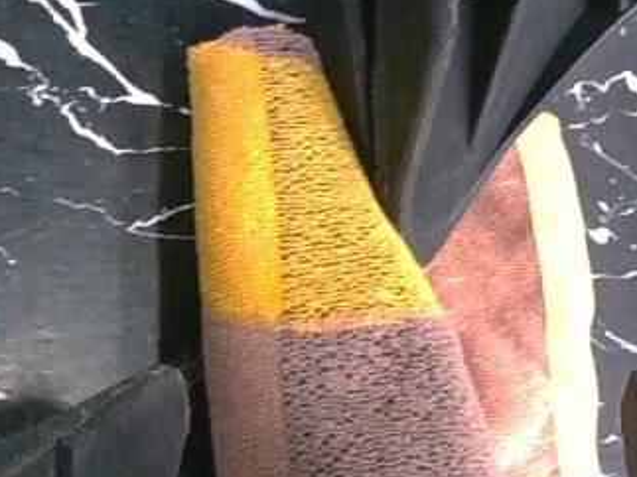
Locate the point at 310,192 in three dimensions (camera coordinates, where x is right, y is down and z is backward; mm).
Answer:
(-1, -10, -193)

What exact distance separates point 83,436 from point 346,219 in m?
0.10

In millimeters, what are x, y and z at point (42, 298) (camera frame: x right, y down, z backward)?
(-58, 13, -194)

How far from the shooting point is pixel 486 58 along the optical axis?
0.19 m

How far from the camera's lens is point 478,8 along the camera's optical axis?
182mm

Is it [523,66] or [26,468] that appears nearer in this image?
[26,468]

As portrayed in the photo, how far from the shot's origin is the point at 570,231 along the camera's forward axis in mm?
234

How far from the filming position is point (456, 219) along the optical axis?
8.38 inches

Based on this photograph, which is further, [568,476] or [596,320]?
[596,320]

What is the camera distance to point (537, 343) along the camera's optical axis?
225 millimetres

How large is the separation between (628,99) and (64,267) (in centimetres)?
21.2

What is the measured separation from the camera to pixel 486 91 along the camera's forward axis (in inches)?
7.54

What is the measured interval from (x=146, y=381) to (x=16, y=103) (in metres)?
0.09

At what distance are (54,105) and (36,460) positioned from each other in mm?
120

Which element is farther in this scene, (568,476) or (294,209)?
(568,476)

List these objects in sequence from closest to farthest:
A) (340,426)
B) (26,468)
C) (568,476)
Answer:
(26,468)
(340,426)
(568,476)

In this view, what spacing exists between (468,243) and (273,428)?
0.08 m

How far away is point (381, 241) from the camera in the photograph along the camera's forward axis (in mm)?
194

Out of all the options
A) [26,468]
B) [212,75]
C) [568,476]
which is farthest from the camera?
[568,476]

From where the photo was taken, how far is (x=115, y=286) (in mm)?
202

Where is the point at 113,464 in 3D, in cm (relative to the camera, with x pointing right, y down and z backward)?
(-2.7, 3.0, -11.8)

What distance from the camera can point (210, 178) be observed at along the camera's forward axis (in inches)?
7.79

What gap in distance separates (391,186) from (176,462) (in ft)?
0.26
